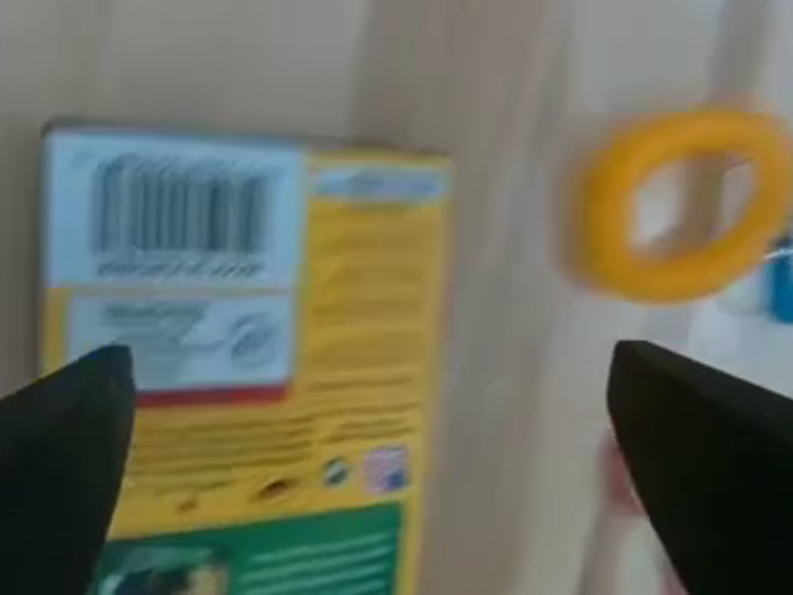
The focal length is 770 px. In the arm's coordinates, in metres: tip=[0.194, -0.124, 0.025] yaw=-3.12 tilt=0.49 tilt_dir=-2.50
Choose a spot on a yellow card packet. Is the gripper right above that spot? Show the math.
Yellow card packet: pixel (239, 379)
Where the gripper would land: (311, 343)
Error right in the image ≈ -0.012 m
Error up in the image ≈ -0.005 m
Image right, in the arm's axes = (cos(yaw), sin(yaw)) = (cos(-3.12), sin(-3.12)) = (-1.000, -0.022)
Image up, in the arm's axes = (-sin(yaw), cos(yaw)) = (0.022, -1.000)
Move = error right * image right + error up * image up = -0.012 * (-1.000, -0.022) + (-0.005) * (0.022, -1.000) = (0.012, 0.005) m
Goal = tip + move = (0.194, -0.124) + (0.012, 0.005) = (0.206, -0.119) m
Length of the move = sqrt(0.012^2 + 0.005^2) = 0.013 m
Lined up (within 0.02 m)? 0.013 < 0.02, so yes
